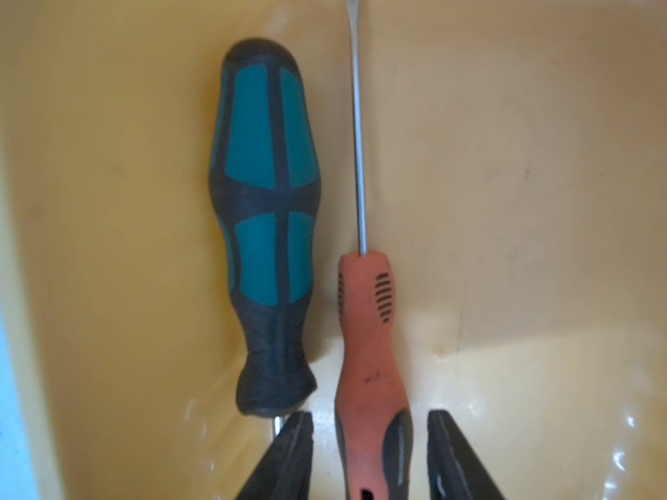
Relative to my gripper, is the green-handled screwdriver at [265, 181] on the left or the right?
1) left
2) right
1
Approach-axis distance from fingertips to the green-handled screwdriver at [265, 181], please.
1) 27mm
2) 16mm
2
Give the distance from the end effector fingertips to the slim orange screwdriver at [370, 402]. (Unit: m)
0.012m
